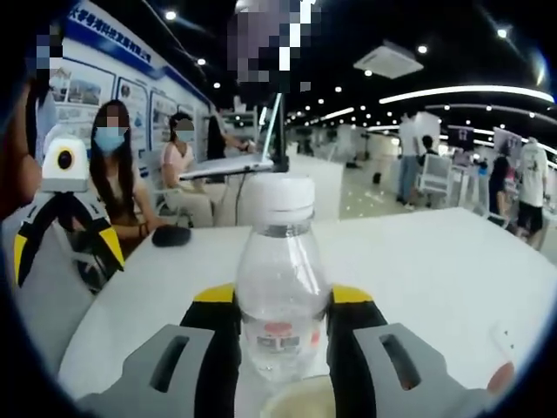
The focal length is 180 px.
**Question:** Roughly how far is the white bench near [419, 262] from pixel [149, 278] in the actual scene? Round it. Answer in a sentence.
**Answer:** My estimate is 0.49 metres.

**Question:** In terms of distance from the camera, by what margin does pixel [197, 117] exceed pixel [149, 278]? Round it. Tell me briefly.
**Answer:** 3.50 metres, approximately.

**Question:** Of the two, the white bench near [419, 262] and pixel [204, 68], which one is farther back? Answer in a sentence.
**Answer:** Pixel [204, 68] is the more distant one.

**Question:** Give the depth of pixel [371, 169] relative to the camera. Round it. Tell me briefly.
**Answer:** 4.50 metres.

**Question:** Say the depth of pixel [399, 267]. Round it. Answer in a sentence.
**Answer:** That's 0.27 metres.

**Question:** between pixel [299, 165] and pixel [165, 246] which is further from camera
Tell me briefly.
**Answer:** Looks like pixel [299, 165].

